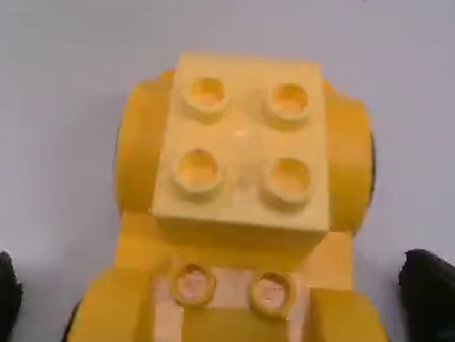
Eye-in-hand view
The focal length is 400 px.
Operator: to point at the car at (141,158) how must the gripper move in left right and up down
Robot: 0.6 inches left, 1.2 inches up
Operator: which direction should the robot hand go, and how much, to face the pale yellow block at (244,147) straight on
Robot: 0.3 inches right, 1.4 inches up
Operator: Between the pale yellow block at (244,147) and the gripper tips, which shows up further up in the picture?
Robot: the pale yellow block at (244,147)
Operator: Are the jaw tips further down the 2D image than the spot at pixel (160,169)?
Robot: yes
